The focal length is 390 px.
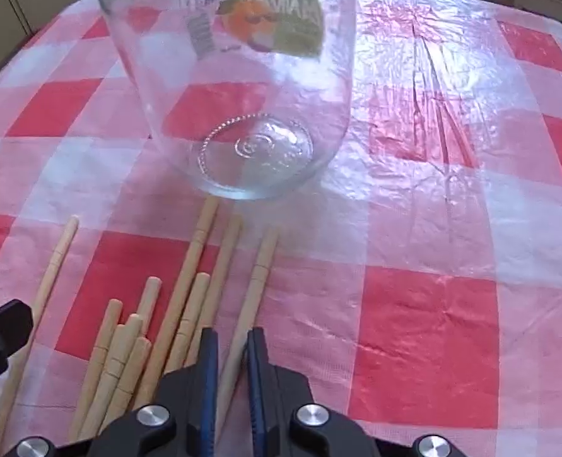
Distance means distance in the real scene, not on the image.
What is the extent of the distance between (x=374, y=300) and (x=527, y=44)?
24.5cm

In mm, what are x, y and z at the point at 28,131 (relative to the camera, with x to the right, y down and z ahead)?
(-154, -63, 198)

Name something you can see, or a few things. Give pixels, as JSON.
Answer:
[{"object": "jar", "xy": [237, 64]}]

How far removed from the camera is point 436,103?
0.189 metres

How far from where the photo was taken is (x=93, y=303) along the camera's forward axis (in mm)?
137

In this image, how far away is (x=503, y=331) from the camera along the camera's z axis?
0.123 metres

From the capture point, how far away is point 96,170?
0.175m

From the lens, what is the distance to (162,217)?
0.158 metres

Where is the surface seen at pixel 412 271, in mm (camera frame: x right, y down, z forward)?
(50, 16, 139)

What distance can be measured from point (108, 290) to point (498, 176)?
0.178 meters

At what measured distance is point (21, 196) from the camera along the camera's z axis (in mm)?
169

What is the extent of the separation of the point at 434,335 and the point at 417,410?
27mm

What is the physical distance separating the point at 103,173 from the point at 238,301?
0.315 ft

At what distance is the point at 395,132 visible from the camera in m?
0.178

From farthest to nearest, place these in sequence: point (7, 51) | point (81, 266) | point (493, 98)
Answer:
1. point (7, 51)
2. point (493, 98)
3. point (81, 266)

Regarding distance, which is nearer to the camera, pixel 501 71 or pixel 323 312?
pixel 323 312

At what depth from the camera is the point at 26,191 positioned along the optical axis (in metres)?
0.171

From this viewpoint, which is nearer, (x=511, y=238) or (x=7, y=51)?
(x=511, y=238)
